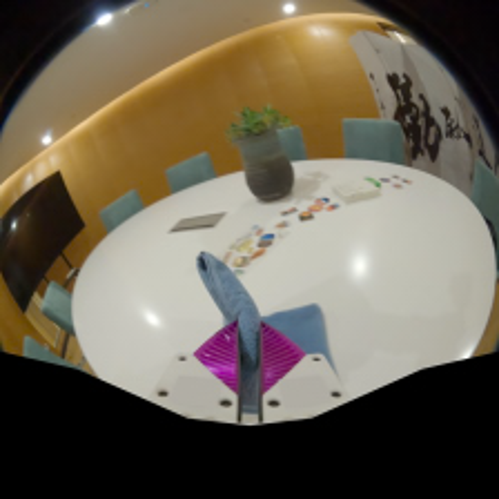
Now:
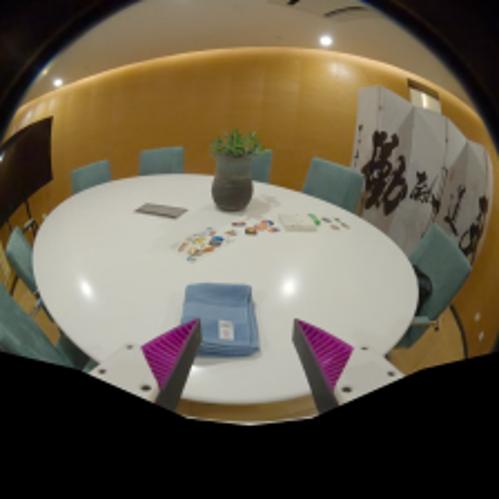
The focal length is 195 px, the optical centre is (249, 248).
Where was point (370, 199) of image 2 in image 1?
[414, 148]
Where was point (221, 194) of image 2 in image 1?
[258, 183]
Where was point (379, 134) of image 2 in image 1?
[392, 77]
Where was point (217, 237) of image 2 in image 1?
[266, 235]
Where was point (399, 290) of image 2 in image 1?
[480, 246]
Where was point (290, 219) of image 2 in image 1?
[347, 188]
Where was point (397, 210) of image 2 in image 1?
[440, 153]
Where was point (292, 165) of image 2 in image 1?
[325, 137]
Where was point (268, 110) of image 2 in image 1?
[277, 90]
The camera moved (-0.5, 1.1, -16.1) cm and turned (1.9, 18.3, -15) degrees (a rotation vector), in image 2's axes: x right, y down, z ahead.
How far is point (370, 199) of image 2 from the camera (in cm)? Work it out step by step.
Match in image 1: (414, 148)
Lens distortion: too large to triangulate
Estimated depth ≈ 146.7 cm
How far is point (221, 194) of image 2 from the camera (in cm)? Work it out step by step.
Match in image 1: (258, 183)
Lens distortion: small
With the camera's turn undone = (258, 183) rotated by (-1.9, -18.3, 15) degrees = (212, 185)
Shift in x = 212 - 221 = -9 px, too small to triangulate
Estimated depth ≈ 87.3 cm
